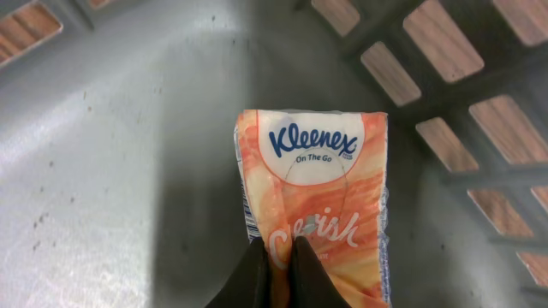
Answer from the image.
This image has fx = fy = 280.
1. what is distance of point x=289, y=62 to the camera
About 11.5 centimeters
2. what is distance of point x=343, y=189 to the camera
About 8.3 centimeters
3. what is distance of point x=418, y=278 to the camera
About 12.0 centimeters
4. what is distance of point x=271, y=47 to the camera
About 11.4 centimeters
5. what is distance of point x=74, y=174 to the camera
About 9.5 centimeters
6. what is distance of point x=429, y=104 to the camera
About 10.2 centimeters
